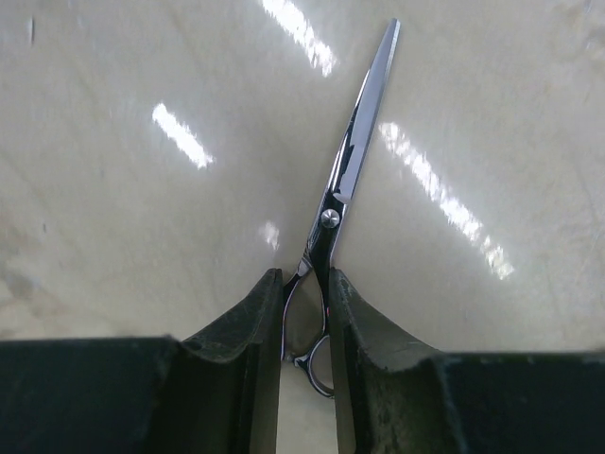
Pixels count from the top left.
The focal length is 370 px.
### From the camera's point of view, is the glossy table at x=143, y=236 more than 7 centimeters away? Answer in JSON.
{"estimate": true}

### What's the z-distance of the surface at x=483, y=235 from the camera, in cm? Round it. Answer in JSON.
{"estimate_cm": 14}

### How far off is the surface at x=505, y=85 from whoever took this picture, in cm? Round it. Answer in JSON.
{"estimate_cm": 13}

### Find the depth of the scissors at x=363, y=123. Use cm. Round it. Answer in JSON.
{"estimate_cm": 14}

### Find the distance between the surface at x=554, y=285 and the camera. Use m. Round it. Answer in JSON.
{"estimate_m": 0.14}

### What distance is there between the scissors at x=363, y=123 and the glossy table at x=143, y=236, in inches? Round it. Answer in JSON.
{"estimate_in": 4}

